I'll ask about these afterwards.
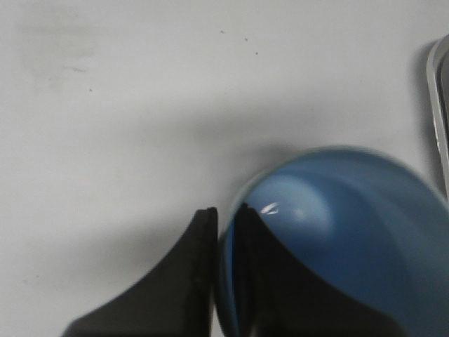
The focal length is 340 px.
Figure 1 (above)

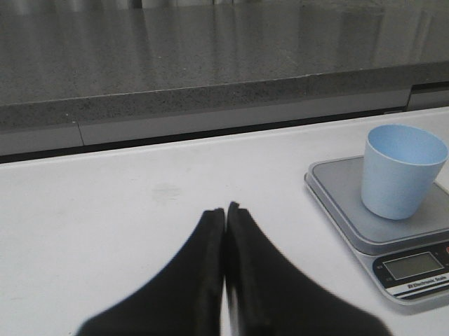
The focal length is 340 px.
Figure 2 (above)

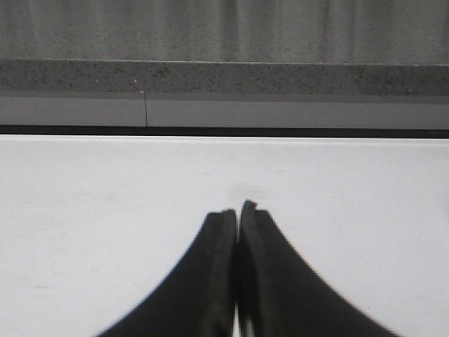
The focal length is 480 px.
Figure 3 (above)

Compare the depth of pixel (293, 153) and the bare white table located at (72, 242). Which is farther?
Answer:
pixel (293, 153)
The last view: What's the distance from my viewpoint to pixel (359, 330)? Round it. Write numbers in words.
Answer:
seven centimetres
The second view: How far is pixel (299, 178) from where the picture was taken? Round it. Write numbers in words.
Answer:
fifty centimetres
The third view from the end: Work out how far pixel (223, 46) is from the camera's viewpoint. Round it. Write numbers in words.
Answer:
eighteen centimetres
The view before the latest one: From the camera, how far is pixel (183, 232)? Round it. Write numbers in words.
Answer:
forty-one centimetres
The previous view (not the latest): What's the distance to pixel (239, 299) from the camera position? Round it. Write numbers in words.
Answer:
eight centimetres
